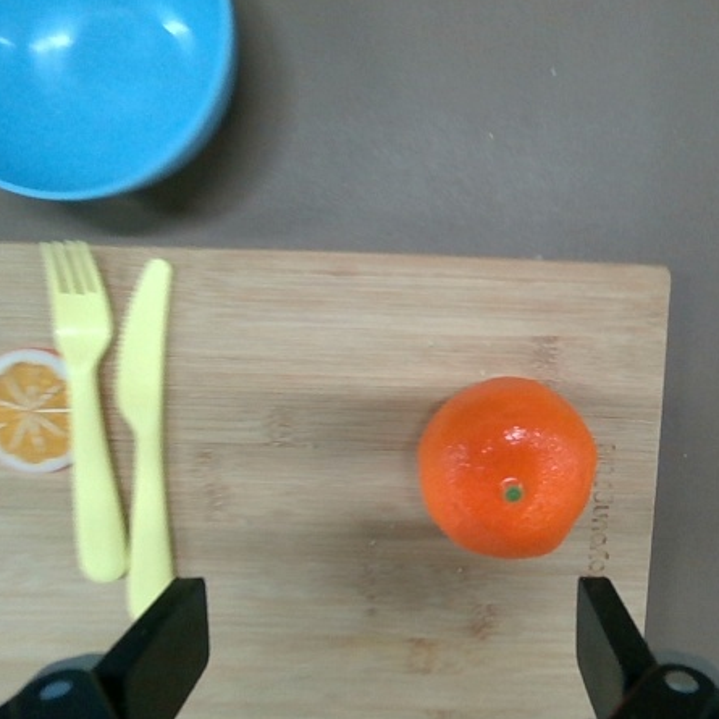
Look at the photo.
[request] depth check: the wooden cutting board near <311, 362> vs the orange near <504, 451>, which is farther
Reply in plain English.
[reply] The wooden cutting board is further away.
[request] Width across the orange near <504, 451>, please. Reply in plain English.
[reply] I'd say 0.071 metres.
